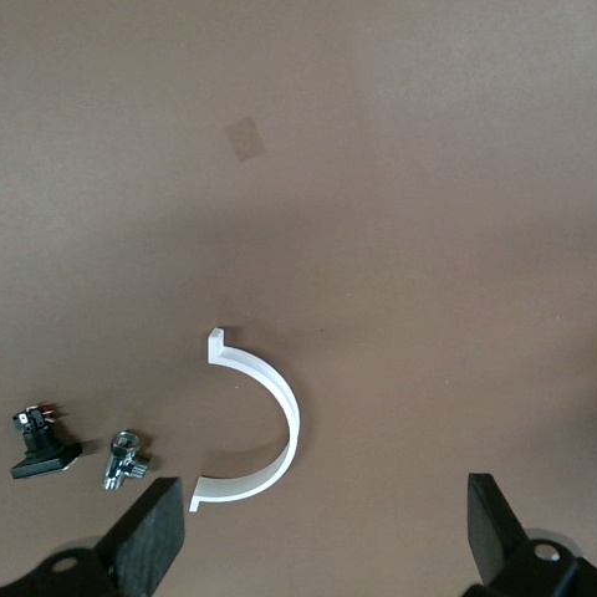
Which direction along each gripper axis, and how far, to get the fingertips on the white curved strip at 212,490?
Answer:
13.4 centimeters to the left, then 14.7 centimeters down, then 29.5 centimeters forward
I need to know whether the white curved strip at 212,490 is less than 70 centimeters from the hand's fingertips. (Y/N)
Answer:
Y
